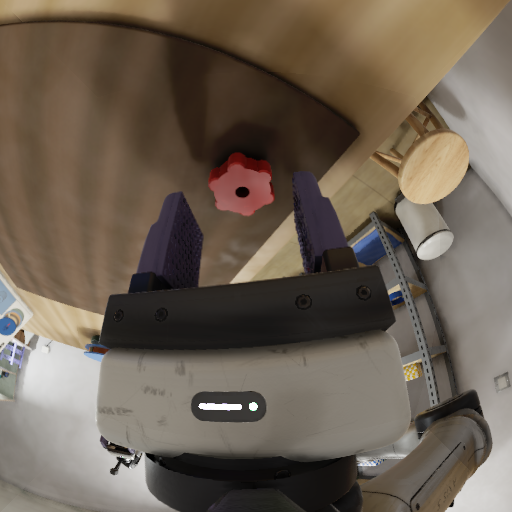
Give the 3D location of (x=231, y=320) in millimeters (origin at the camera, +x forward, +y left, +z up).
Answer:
(63, 7, -18)

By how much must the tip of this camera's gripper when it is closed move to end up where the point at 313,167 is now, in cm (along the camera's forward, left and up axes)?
(1.6, -4.5, 3.1)

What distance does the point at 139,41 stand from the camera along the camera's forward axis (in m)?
0.071

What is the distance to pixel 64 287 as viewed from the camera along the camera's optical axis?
262 mm

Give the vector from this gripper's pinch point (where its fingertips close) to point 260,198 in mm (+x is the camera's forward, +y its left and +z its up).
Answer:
(12, -10, 8)

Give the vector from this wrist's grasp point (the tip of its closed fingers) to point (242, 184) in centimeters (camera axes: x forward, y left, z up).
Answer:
(0.3, 0.0, 1.4)

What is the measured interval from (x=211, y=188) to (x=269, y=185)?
3.4 cm

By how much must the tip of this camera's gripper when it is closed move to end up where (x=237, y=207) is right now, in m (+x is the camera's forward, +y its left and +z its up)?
(0.017, 0.004, 0.003)

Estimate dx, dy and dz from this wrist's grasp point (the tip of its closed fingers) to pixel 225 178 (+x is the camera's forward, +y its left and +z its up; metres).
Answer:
(-0.001, 0.010, 0.016)

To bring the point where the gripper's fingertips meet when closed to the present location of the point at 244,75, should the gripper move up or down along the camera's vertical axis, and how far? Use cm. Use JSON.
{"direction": "up", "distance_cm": 6.4}

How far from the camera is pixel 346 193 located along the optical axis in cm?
119.8

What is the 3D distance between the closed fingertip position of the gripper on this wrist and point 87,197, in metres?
0.127

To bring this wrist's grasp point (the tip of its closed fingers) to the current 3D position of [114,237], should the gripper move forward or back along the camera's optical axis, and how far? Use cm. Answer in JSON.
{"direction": "forward", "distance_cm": 5.9}

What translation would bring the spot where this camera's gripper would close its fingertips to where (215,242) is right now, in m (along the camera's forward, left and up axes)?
(0.074, 0.028, -0.016)

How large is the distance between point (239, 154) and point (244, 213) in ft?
0.129

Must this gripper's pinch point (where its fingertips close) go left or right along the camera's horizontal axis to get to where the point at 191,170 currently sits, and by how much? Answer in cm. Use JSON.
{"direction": "left", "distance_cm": 3.4}

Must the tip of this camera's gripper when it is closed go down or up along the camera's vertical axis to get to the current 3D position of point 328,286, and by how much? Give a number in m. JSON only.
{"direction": "down", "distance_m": 0.036}

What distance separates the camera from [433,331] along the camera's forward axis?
105.7 centimetres

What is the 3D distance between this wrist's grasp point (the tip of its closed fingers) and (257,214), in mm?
50

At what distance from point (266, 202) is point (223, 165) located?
35 mm
